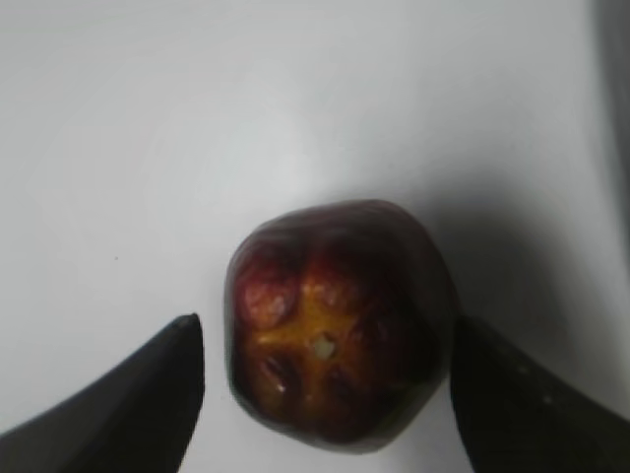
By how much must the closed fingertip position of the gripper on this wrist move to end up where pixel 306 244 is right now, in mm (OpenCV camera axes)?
(-5, -27, 2)

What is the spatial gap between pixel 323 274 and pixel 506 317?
86 mm

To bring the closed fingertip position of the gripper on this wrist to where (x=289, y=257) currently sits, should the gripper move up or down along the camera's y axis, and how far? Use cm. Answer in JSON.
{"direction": "up", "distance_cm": 2.4}

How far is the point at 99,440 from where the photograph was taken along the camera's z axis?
68 mm

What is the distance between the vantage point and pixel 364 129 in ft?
0.571

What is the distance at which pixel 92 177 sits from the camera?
19.4 centimetres

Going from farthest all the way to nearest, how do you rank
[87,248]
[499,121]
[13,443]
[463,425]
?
[87,248]
[499,121]
[463,425]
[13,443]

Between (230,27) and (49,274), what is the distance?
0.123 m

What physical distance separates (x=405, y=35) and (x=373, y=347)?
0.367 ft

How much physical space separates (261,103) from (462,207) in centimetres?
8.2

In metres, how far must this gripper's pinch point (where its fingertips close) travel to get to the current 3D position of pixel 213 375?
0.086

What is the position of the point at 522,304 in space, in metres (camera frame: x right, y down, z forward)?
(0.070, 0.028, 0.167)

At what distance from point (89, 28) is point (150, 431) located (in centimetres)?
16.5

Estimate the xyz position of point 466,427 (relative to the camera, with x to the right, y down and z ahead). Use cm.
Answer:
(3.3, 4.6, 11.0)

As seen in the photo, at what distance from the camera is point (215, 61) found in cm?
18.3

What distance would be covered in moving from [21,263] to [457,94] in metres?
0.184

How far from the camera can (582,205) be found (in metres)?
0.163

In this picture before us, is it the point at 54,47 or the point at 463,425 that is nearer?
the point at 463,425

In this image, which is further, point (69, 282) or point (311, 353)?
point (69, 282)

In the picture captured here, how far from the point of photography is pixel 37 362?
20.2 centimetres

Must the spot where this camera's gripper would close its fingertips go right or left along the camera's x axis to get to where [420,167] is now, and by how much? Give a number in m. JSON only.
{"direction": "right", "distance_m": 0.034}

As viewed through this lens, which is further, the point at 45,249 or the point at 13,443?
the point at 45,249

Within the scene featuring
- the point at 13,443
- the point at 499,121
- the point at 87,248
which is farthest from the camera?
the point at 87,248

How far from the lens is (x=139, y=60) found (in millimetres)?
188

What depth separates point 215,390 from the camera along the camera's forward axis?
0.189m

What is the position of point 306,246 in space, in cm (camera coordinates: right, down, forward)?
(-0.3, 0.6, 12.1)

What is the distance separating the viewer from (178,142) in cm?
18.7
